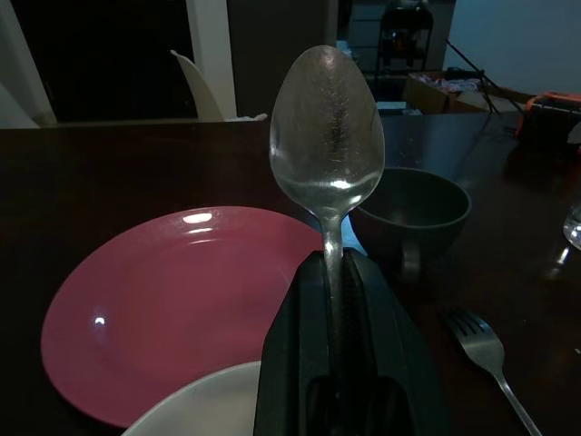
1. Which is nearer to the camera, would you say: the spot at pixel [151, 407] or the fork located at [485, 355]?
The spot at pixel [151, 407]
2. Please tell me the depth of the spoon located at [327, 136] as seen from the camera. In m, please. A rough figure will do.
0.12 m
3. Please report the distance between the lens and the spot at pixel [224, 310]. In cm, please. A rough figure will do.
28 cm
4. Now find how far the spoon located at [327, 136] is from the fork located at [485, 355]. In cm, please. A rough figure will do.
20 cm
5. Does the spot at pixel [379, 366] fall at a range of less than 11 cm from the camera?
Yes
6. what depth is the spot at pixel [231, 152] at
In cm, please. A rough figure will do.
56 cm
